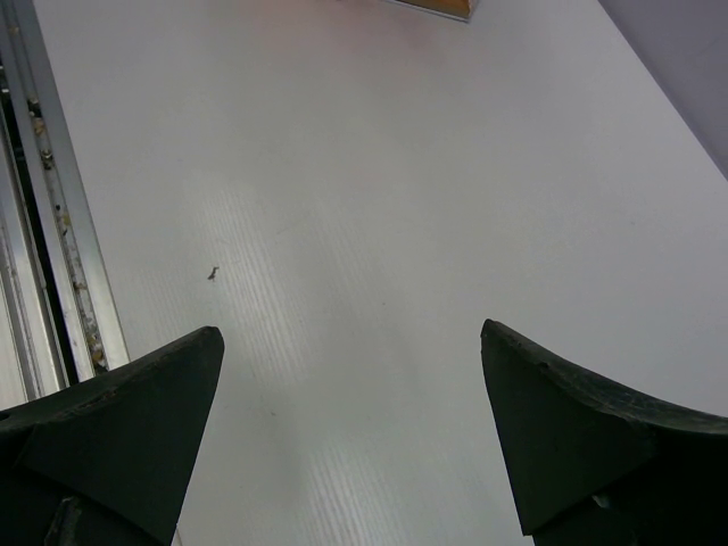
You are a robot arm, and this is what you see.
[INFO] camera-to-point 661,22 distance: 595mm
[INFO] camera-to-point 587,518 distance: 78mm
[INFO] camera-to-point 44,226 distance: 324mm
